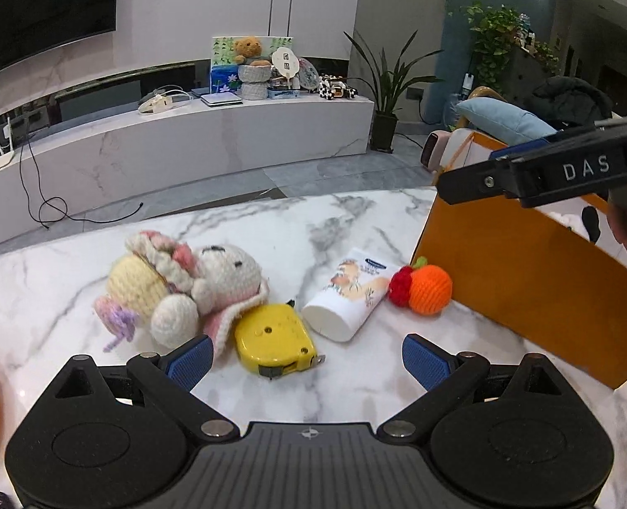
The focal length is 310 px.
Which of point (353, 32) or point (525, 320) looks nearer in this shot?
point (525, 320)

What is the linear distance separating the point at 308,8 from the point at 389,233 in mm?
1441

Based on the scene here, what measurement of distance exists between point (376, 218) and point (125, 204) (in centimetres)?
106.2

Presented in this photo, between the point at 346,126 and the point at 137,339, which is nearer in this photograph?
the point at 137,339

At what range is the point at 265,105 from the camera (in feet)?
3.830

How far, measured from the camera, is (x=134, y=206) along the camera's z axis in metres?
1.037

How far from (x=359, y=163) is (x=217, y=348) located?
4.738 ft

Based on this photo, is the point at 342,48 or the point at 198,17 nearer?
the point at 198,17

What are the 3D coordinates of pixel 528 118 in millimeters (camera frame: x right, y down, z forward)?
(598, -384, 648)

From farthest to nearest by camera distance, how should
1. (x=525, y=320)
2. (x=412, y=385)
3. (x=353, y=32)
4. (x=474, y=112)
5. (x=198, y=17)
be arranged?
(x=353, y=32) → (x=198, y=17) → (x=474, y=112) → (x=525, y=320) → (x=412, y=385)

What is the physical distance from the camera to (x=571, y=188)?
0.093 m

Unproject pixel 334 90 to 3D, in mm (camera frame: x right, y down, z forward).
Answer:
(101, -793, 1353)

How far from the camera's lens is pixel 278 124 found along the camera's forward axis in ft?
4.112

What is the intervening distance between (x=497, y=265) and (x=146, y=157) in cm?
118.4

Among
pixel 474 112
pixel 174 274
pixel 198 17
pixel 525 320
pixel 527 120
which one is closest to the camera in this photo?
pixel 174 274

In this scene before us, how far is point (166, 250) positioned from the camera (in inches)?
7.00

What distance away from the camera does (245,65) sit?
3.756ft

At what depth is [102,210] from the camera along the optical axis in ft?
3.285

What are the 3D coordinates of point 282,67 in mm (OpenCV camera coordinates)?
(-137, -863, 1236)

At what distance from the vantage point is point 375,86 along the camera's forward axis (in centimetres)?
149.6

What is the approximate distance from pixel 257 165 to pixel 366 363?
4.069ft

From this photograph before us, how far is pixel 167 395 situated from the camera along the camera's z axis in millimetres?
69

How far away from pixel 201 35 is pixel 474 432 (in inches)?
58.45
